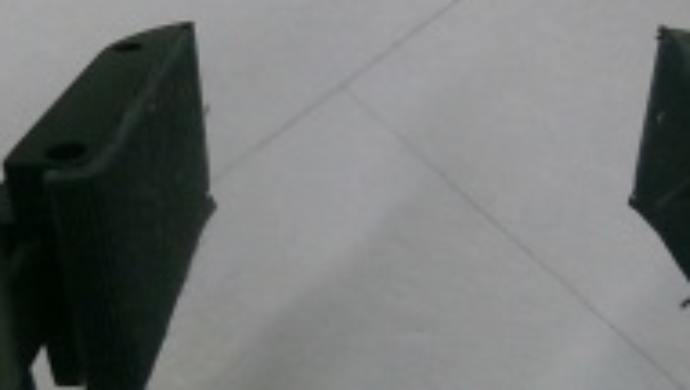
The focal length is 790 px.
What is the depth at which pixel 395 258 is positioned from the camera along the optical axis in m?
0.151

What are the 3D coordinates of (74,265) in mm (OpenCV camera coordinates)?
(-27, 7, 80)

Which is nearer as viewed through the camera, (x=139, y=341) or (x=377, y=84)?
(x=139, y=341)

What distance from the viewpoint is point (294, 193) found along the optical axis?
0.516 feet

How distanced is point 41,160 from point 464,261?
91 mm

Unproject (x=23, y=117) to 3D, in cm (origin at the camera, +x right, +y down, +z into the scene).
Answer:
(-6.6, -1.6, 16.4)

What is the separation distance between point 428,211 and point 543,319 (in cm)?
3.0

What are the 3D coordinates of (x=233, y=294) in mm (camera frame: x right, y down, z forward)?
(-21, 18, 147)

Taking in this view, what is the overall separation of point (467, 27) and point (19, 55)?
0.099 meters

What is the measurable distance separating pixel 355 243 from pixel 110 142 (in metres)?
0.077

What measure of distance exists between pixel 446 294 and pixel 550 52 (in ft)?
0.212

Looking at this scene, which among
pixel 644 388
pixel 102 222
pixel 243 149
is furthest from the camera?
pixel 243 149

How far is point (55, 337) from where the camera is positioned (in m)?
0.085

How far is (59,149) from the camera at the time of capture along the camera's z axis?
82mm

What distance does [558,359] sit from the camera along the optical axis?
0.142 m

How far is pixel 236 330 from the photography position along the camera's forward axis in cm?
14.3

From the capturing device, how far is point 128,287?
0.085m

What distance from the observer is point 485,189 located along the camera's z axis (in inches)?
6.26

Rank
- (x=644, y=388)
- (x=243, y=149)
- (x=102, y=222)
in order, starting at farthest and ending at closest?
1. (x=243, y=149)
2. (x=644, y=388)
3. (x=102, y=222)

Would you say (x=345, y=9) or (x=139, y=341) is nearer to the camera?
(x=139, y=341)

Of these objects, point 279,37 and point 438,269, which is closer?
point 438,269

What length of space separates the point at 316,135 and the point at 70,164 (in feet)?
0.288

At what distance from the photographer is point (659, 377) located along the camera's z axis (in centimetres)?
14.1
